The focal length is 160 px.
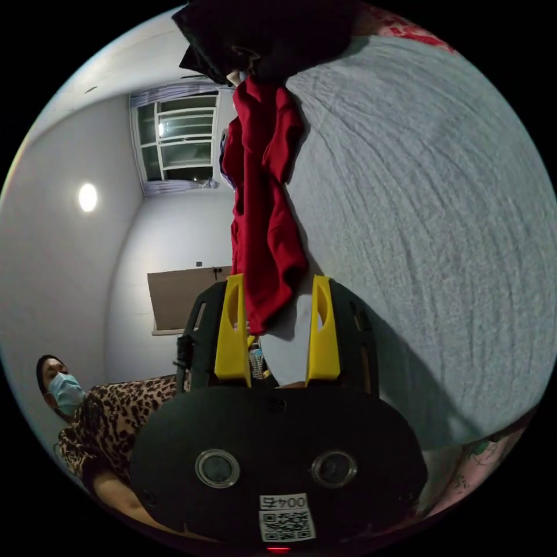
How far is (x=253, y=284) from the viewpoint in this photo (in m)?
0.26

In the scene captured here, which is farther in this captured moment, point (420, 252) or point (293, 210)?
point (293, 210)

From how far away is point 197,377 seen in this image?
59mm

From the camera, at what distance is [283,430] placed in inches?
1.48

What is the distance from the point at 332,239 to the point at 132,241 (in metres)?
3.71

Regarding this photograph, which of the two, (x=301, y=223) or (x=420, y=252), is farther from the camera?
(x=301, y=223)

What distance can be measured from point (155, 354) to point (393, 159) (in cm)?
287.0

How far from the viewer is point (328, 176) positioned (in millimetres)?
129

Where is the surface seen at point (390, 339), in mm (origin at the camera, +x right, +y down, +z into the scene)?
(73, 36, 86)

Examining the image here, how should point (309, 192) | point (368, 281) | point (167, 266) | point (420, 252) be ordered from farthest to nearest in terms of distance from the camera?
point (167, 266) → point (309, 192) → point (368, 281) → point (420, 252)

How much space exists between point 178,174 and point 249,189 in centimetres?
388.9

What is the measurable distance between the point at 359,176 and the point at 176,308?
2.46m

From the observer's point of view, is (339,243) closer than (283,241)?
Yes

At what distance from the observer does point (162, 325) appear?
199.0 cm

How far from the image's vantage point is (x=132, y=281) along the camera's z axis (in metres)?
2.15

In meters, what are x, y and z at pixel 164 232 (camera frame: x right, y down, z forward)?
(-2.161, -0.981, 2.622)

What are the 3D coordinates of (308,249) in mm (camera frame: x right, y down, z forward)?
(37, -38, 182)

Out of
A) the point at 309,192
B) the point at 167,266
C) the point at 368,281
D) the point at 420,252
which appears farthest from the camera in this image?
the point at 167,266

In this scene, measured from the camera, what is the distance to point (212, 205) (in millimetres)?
3090

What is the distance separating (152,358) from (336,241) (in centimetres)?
283.3

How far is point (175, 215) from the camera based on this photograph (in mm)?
2799

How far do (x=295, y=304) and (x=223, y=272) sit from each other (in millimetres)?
2121

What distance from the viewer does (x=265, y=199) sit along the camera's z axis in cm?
25.5
